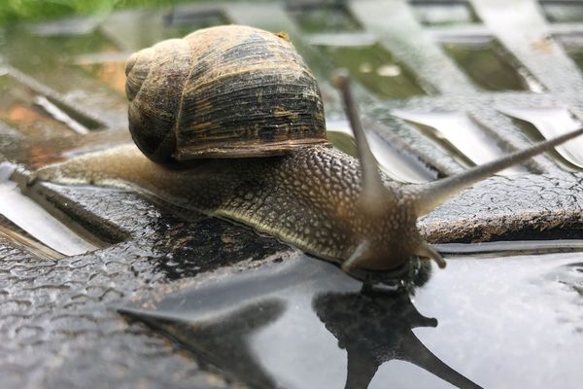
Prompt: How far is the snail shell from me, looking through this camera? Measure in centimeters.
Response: Approximately 15.0 centimeters.

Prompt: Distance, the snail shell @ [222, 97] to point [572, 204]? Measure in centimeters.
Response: Approximately 5.5 centimeters.

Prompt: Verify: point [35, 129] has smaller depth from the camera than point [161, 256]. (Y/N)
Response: N.

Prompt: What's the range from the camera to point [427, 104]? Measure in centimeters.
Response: Approximately 19.3 centimeters.

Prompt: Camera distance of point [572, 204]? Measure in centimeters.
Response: Approximately 14.3 centimeters.

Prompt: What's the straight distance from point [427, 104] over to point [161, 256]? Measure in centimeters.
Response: Approximately 7.9 centimeters.

